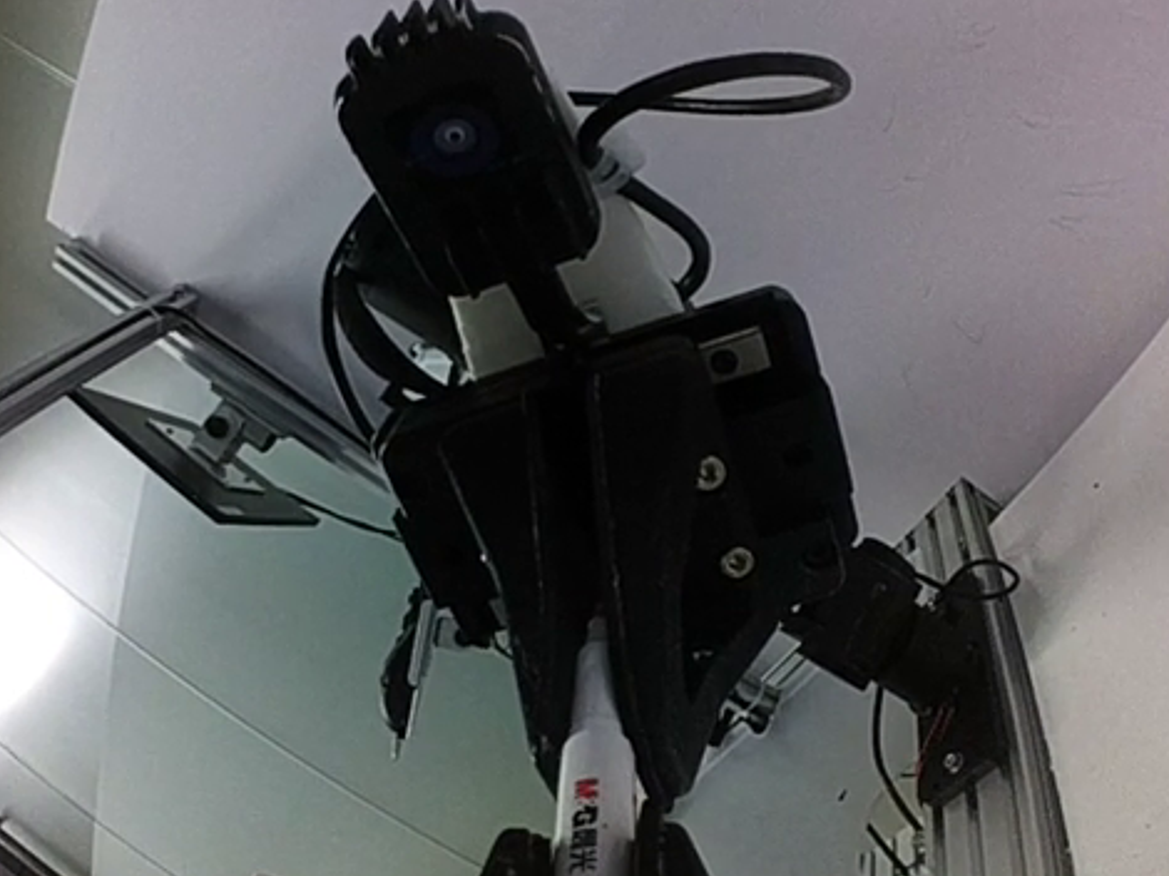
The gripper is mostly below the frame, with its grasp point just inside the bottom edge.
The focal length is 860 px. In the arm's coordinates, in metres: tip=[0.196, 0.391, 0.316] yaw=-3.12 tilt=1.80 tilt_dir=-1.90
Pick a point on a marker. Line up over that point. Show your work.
Marker: at (600, 790)
Spot straight below the gripper: (606, 857)
Offset right in the image ≈ 0.006 m
Offset up in the image ≈ 0.005 m
Image right, in the arm's axes = (cos(yaw), sin(yaw)) = (cos(-3.12), sin(-3.12)) = (-1.000, -0.022)
Image up, in the arm's axes = (-sin(yaw), cos(yaw)) = (0.022, -1.000)
Move = offset right × image right + offset up × image up = 0.006 × (-1.000, -0.022) + 0.005 × (0.022, -1.000) = (-0.006, -0.005) m
Target = tip + move = (0.196, 0.391) + (-0.006, -0.005) = (0.190, 0.386) m
Distance to move = √((-0.006)² + (-0.005)²) = 0.008 m
Lined up before moving (within 0.02 m)? 0.008 < 0.02, so yes
